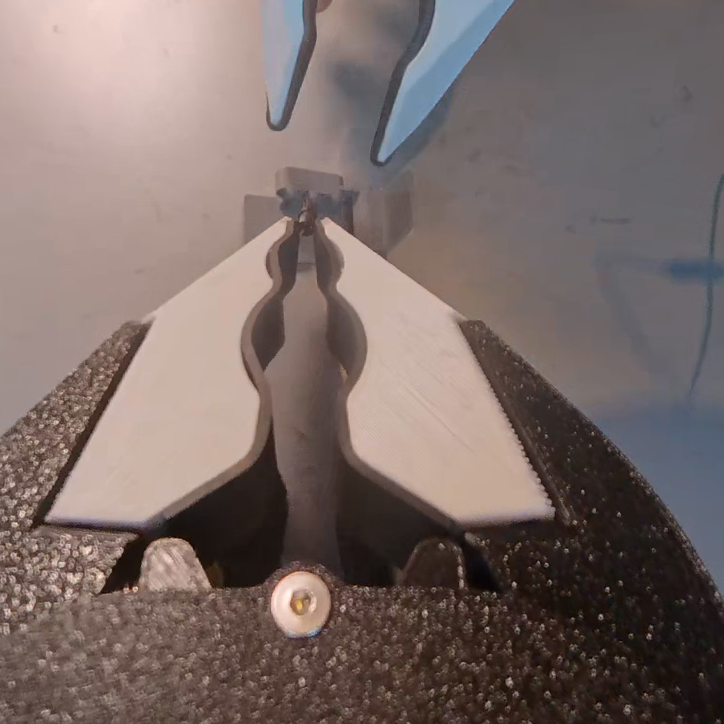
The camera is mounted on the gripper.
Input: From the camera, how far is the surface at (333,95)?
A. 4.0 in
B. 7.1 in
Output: B. 7.1 in
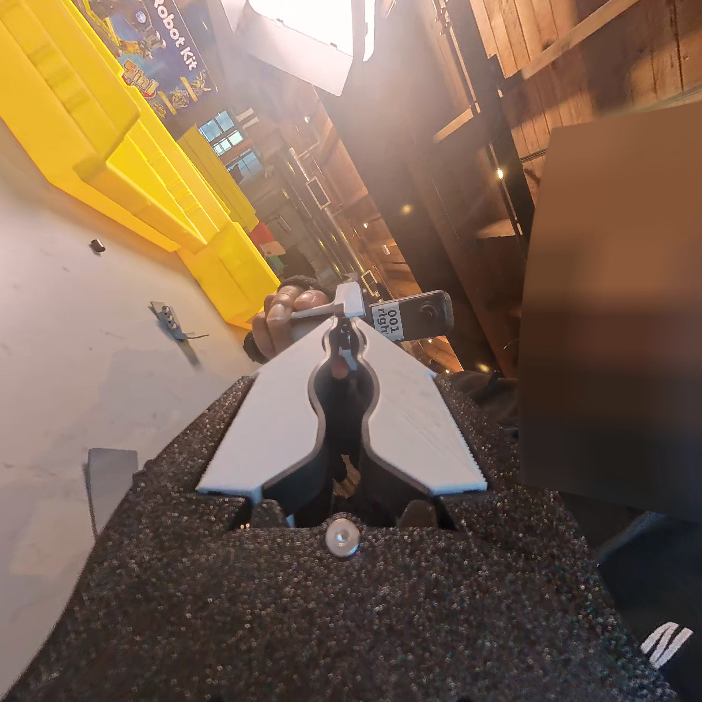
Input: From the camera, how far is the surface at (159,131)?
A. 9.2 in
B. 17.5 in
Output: B. 17.5 in
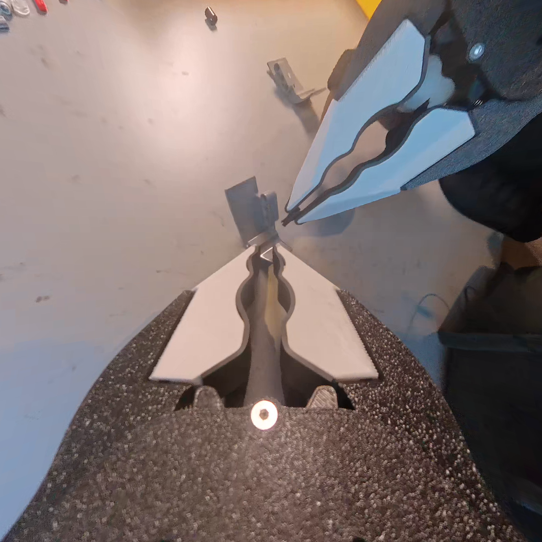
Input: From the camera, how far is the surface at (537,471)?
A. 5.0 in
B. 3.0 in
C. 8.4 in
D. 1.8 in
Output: A. 5.0 in
